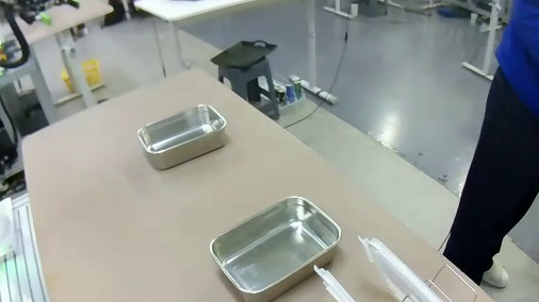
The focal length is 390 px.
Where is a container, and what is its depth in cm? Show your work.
Pixel: (271, 251)
Endpoints: (229, 279), (325, 214)
Apparent size = sqrt((325 - 229)^2 + (279 - 214)^2) = 116 px
Real size: about 18.7 cm
Distance from the camera = focal length * real size / apparent size = 390 * 18.7 / 116 = 62.9 cm
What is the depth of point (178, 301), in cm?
58.3
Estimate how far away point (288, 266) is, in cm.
60.8
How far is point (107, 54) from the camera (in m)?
3.694
